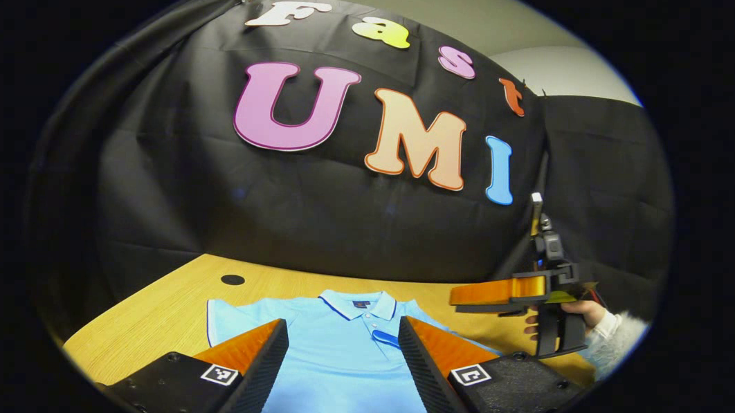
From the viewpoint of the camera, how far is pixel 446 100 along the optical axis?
2.081 feet

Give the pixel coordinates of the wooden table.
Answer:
(160, 320)

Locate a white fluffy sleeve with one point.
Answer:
(610, 334)

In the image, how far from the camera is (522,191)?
70.5cm

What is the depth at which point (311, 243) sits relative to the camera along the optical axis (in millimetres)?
539

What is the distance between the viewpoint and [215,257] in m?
0.463

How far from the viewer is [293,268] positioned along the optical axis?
0.528m

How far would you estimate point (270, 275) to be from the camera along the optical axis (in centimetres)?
44.9

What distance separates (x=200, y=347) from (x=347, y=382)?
0.609ft

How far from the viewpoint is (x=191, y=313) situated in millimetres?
215

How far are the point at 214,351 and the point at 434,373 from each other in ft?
0.366

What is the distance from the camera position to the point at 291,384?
5.74 inches

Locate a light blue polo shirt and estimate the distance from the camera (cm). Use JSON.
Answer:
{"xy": [347, 382], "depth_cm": 16.3}

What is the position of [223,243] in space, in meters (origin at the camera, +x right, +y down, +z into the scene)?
(-0.374, 0.100, 0.480)

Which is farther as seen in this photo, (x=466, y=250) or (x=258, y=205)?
(x=466, y=250)

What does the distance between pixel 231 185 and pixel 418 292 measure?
569 mm

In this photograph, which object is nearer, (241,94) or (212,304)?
(212,304)

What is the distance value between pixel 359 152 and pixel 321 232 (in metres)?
0.254

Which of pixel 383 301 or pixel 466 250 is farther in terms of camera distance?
pixel 466 250

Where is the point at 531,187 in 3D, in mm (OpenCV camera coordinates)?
(666, -110, 718)
